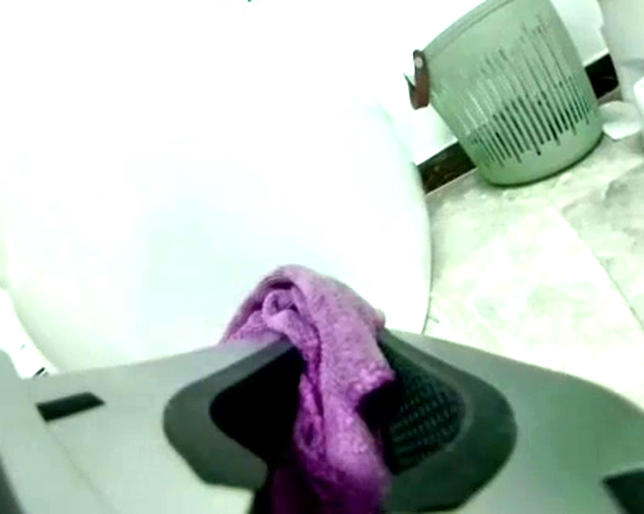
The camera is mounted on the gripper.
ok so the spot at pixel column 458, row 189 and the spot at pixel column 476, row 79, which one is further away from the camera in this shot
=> The spot at pixel column 458, row 189
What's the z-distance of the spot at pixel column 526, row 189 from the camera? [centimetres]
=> Approximately 35 centimeters
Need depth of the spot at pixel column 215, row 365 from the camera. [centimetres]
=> Approximately 8 centimeters
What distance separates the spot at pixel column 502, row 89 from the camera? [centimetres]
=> Approximately 27 centimeters
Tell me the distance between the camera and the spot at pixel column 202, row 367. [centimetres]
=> Approximately 7 centimeters
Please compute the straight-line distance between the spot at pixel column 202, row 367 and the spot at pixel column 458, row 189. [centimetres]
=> Approximately 66 centimeters
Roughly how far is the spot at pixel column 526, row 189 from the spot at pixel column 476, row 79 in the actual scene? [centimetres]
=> Approximately 21 centimeters
